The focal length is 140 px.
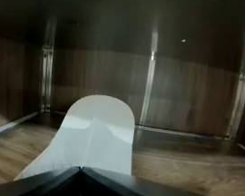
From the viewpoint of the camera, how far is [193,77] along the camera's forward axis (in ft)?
1.483

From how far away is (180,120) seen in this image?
1.545 feet

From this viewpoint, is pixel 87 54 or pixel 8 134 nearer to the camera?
pixel 8 134

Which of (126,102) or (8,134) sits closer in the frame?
(8,134)

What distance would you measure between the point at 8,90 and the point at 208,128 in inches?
25.81

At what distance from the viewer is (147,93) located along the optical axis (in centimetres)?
45.6

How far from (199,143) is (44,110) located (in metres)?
0.528

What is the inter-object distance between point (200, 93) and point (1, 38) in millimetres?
605

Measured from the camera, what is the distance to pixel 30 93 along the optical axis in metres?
0.374

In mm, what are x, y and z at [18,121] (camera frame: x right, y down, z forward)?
(-288, 67, 309)

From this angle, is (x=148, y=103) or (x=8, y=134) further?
(x=148, y=103)

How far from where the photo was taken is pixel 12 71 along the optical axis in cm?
28.1

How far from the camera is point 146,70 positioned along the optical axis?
17.52 inches

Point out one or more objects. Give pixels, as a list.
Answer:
- shelf [214,184]
- white slipper [92,130]

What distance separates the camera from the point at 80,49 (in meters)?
0.435

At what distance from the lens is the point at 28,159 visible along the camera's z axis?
0.588 ft

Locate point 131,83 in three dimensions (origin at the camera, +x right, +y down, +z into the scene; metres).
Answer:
(0.031, -0.045, 0.452)

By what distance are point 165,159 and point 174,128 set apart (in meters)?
0.213
